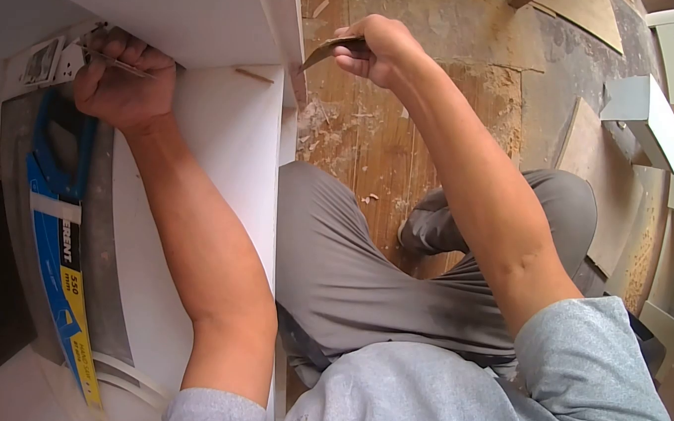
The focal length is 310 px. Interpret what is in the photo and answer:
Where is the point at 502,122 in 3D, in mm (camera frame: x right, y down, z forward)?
(492, -269, 789)

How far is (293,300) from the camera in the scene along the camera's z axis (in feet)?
1.525

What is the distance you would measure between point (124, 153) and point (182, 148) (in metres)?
0.116

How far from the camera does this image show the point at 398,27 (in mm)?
322

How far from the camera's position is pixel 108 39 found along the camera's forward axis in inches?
6.63

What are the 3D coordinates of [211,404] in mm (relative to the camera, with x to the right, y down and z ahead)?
(-106, 166, 208)

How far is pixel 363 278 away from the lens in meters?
0.456

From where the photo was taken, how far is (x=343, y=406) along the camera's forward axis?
256 millimetres

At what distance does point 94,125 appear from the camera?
0.302m

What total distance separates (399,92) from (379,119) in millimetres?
439

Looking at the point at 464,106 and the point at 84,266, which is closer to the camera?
the point at 464,106

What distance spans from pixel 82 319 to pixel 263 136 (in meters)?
0.408

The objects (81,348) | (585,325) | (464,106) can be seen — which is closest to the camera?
(585,325)

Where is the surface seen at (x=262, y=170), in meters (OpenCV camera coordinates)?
(-0.086, -0.047, 0.344)

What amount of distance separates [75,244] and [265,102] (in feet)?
1.111

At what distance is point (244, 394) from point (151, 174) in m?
0.245

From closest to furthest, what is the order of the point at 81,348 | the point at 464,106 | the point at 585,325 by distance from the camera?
1. the point at 585,325
2. the point at 464,106
3. the point at 81,348

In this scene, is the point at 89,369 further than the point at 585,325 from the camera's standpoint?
Yes

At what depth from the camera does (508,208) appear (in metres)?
0.279

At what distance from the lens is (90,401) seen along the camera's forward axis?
36.3 centimetres

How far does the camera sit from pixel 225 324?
0.287 metres

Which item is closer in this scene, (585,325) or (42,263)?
(585,325)

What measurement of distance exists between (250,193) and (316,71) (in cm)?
51.6
